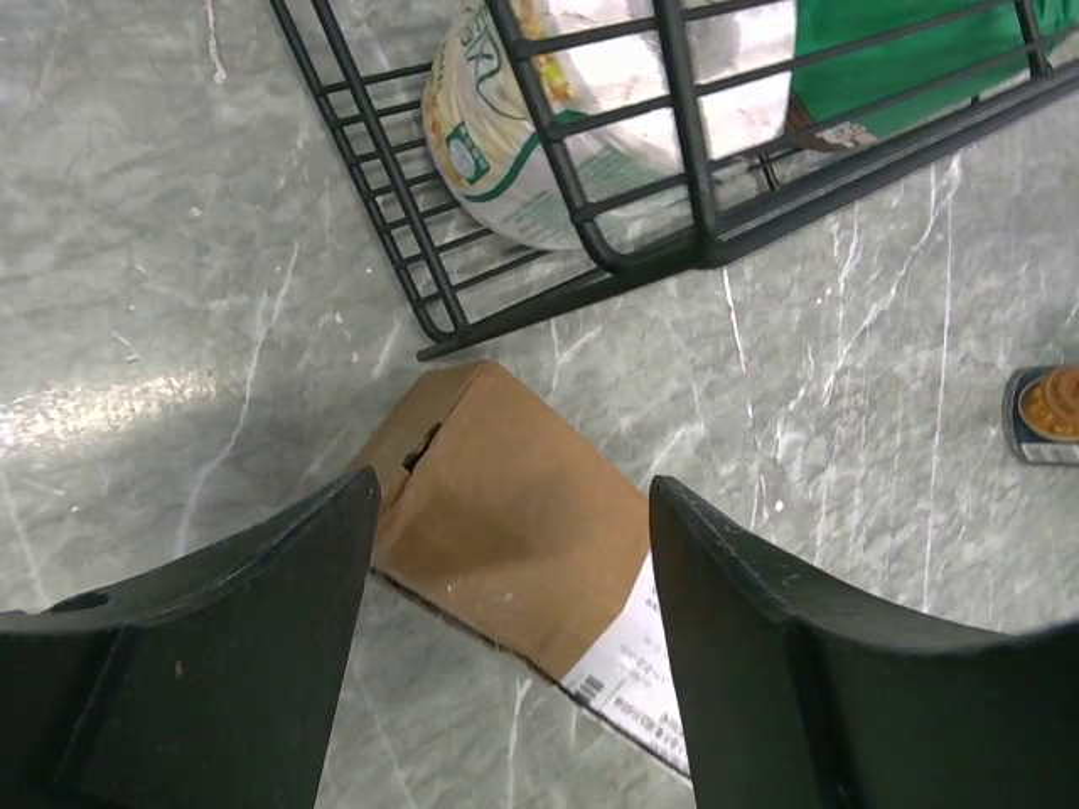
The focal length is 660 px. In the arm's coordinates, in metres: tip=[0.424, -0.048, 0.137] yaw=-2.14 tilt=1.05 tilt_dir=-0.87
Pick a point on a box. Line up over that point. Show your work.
Box: pixel (511, 526)
Where the gripper would land: (445, 482)
Offset right in the picture ≈ 0.022 m
Offset up in the picture ≈ -0.013 m
Picture right, in the arm's axes = (cos(yaw), sin(yaw)) = (cos(-2.14), sin(-2.14)) = (-0.539, -0.842)
Picture up, in the arm's axes = (-sin(yaw), cos(yaw)) = (0.842, -0.539)
Move = offset right × picture right + offset up × picture up = 0.022 × (-0.539, -0.842) + (-0.013) × (0.842, -0.539) = (-0.023, -0.012) m
Goal = tip + move = (0.424, -0.048) + (-0.023, -0.012) = (0.401, -0.060) m
Distance to move = √((-0.023)² + (-0.012)²) = 0.026 m
Lined up already (within 0.02 m)? 0.026 ≥ 0.02, so no
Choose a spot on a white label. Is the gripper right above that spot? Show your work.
White label: pixel (619, 678)
Where the gripper would land: (445, 482)
Offset right in the picture ≈ 0.063 m
Offset up in the picture ≈ -0.063 m
Picture right, in the arm's axes = (cos(yaw), sin(yaw)) = (cos(-2.14), sin(-2.14)) = (-0.539, -0.842)
Picture up, in the arm's axes = (-sin(yaw), cos(yaw)) = (0.842, -0.539)
Move = offset right × picture right + offset up × picture up = 0.063 × (-0.539, -0.842) + (-0.063) × (0.842, -0.539) = (-0.087, -0.019) m
Goal = tip + move = (0.424, -0.048) + (-0.087, -0.019) = (0.337, -0.067) m
Distance to move = √((-0.087)² + (-0.019)²) = 0.089 m
Lined up (within 0.02 m)? 0.089 ≥ 0.02, so no
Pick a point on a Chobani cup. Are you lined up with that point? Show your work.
Chobani cup: pixel (493, 164)
Where the gripper would land: (445, 482)
Offset right in the picture ≈ 0.021 m
Offset up in the picture ≈ 0.108 m
Picture right, in the arm's axes = (cos(yaw), sin(yaw)) = (cos(-2.14), sin(-2.14)) = (-0.539, -0.842)
Picture up, in the arm's axes = (-sin(yaw), cos(yaw)) = (0.842, -0.539)
Move = offset right × picture right + offset up × picture up = 0.021 × (-0.539, -0.842) + 0.108 × (0.842, -0.539) = (0.080, -0.076) m
Goal = tip + move = (0.424, -0.048) + (0.080, -0.076) = (0.504, -0.124) m
Distance to move = √(0.080² + (-0.076)²) = 0.110 m
Lined up (within 0.02 m)? 0.110 ≥ 0.02, so no
